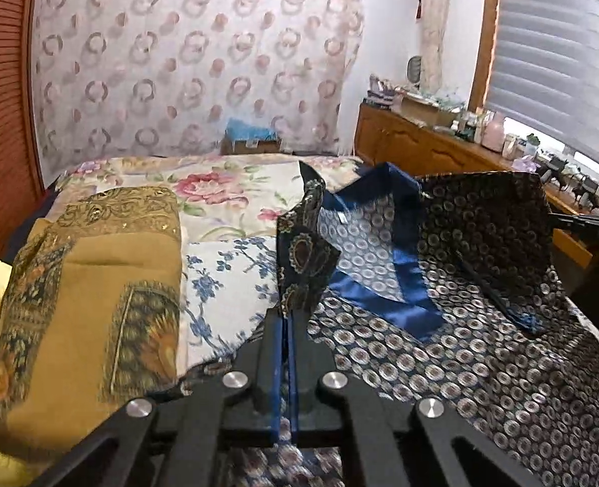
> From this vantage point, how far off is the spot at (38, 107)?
It's about 4.3 ft away.
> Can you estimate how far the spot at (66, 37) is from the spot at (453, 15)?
Estimated: 8.6 ft.
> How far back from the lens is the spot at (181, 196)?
Roughly 3.4 ft.
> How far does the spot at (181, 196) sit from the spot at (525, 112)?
Just about 6.6 ft.
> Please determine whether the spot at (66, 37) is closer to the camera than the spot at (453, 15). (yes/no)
Yes.
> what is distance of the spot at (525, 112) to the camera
Maybe 4.7 ft.
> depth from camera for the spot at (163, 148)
Estimated at 6.1 ft.
